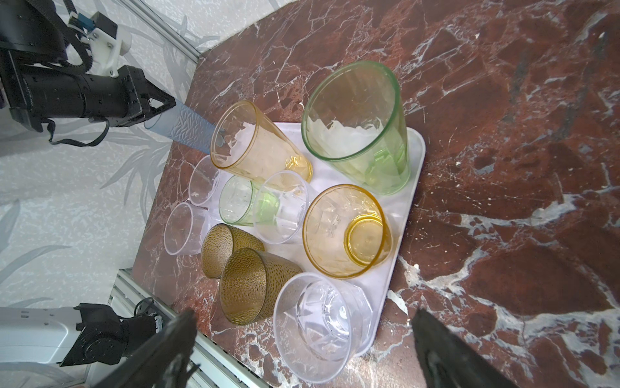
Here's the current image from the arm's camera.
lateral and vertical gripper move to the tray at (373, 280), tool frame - 8.4 cm to the right / 11.4 cm down
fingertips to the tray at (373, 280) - 19.2 cm
